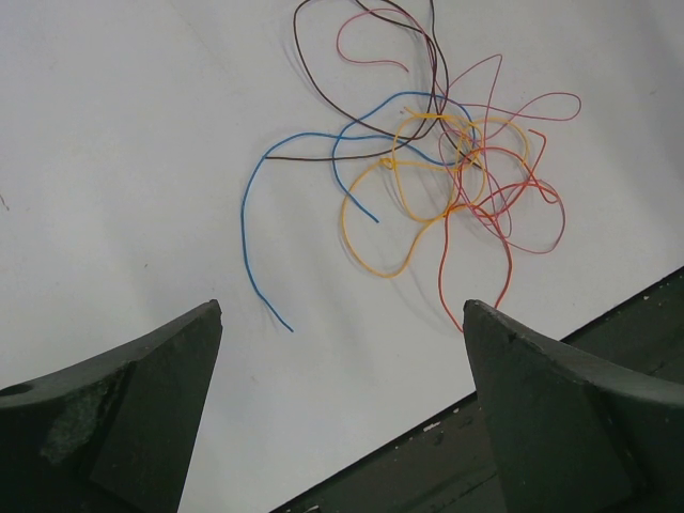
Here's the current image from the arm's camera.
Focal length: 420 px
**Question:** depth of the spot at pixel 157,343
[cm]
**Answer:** 10.3

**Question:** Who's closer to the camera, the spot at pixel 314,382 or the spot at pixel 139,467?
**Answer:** spot at pixel 139,467

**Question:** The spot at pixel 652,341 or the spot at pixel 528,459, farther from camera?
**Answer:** spot at pixel 652,341

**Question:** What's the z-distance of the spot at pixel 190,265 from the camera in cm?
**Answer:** 34.0

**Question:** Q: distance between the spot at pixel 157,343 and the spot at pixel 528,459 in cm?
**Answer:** 9.4

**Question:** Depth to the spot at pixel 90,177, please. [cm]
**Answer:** 33.9

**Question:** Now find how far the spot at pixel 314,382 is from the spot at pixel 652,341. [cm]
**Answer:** 31.3

